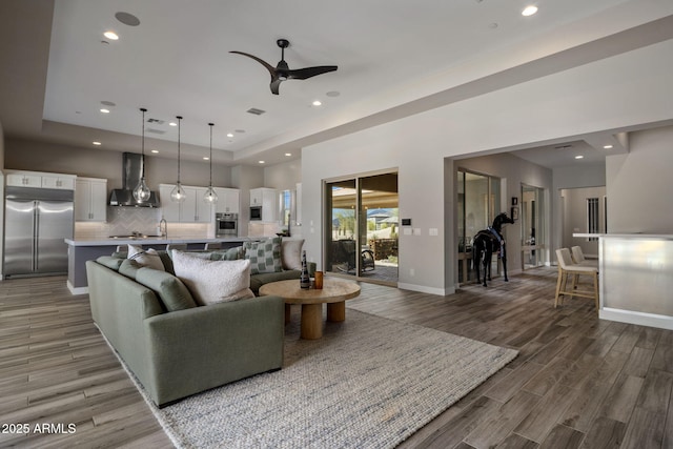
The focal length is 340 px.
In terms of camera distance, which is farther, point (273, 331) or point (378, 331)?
point (378, 331)

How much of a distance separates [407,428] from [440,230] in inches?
155

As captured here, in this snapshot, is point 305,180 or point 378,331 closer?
point 378,331

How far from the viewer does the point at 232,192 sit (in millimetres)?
9961

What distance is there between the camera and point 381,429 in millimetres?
1886

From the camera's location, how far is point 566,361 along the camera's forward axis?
9.39 feet

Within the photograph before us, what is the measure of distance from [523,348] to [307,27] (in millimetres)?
3841

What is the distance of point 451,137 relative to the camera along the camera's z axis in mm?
5258

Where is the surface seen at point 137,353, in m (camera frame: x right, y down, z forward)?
(-1.38, 0.90, 2.34)

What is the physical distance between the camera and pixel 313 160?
25.4 feet

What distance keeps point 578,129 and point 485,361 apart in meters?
3.04

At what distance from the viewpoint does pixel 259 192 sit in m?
9.93

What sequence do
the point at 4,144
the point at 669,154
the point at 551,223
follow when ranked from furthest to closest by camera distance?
the point at 551,223 → the point at 4,144 → the point at 669,154

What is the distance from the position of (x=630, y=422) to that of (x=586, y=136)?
334 centimetres

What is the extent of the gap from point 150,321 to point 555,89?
493cm

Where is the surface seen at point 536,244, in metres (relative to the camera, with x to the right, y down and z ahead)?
(5.53, 0.55, 9.34)

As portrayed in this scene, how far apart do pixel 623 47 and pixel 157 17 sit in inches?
188

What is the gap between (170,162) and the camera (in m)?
9.35

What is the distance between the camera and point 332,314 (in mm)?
3887

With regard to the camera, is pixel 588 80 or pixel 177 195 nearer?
pixel 588 80

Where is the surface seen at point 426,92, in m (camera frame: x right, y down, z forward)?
(1.28, -1.89, 4.83)

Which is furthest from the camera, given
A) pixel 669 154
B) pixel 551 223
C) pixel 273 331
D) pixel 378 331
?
pixel 551 223

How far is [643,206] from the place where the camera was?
5574mm
